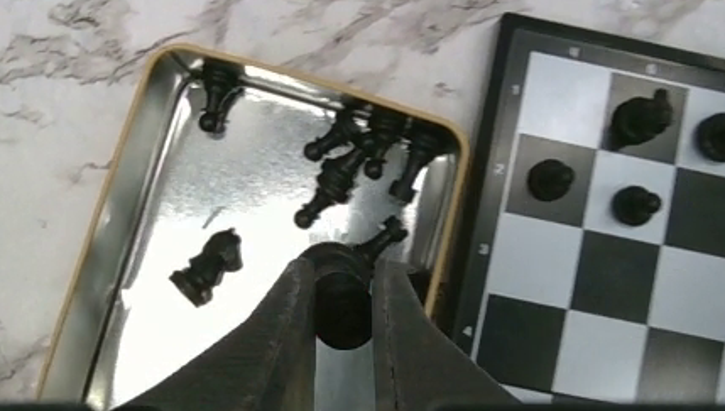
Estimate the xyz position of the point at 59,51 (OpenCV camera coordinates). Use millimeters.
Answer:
(-124, -63, 302)

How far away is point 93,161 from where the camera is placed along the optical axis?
300mm

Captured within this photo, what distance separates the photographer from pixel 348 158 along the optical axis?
0.288 metres

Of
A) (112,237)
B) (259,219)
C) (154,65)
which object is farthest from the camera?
(259,219)

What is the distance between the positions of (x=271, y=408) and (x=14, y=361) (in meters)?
0.256

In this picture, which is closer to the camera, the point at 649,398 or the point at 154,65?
the point at 154,65

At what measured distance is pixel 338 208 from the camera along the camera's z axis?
0.972 ft

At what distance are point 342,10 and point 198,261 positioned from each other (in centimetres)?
11.7

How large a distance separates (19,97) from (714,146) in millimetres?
277

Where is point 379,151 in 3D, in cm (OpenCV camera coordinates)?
(0.7, -2.1, 28.7)

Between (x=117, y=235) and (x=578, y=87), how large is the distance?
18.7cm

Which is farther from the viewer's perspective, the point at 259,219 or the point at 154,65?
the point at 259,219

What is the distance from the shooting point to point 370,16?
30.3 centimetres

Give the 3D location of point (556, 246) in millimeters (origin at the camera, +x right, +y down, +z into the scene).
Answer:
(75, 16, 282)

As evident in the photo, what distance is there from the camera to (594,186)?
0.283m

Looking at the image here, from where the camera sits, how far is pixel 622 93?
28.4 centimetres

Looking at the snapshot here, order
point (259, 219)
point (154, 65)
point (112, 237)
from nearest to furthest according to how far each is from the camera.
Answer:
point (154, 65)
point (112, 237)
point (259, 219)

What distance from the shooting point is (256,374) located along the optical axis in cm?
8.8

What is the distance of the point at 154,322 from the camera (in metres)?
0.294

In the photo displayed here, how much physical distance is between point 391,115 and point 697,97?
12.2 centimetres

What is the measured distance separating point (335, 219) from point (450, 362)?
206 millimetres

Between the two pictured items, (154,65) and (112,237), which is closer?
(154,65)

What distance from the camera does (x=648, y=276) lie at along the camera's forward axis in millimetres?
281
